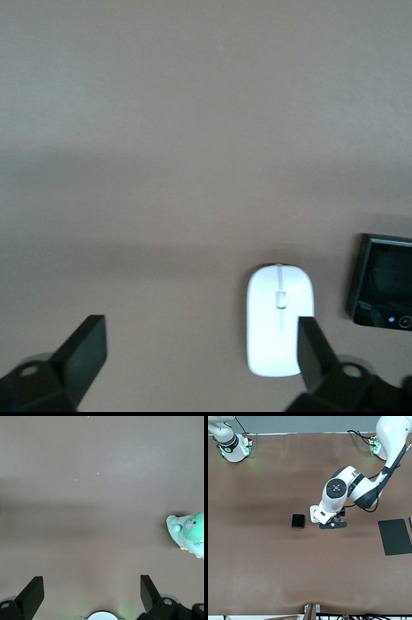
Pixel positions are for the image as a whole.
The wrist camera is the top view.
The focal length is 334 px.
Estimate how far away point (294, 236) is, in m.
0.295
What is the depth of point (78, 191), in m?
0.289
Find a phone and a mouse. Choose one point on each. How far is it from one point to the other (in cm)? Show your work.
Phone: at (399, 280), depth ≈ 28.9 cm
Mouse: at (280, 329), depth ≈ 28.7 cm
Gap across the image ≈ 11.3 cm
Depth gap = 28.9 − 28.7 = 0.2 cm
Straight-line distance = √(gap across the image² + depth gap²) = √(11.3² + 0.2²) = 11.3 cm
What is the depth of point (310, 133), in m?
0.276
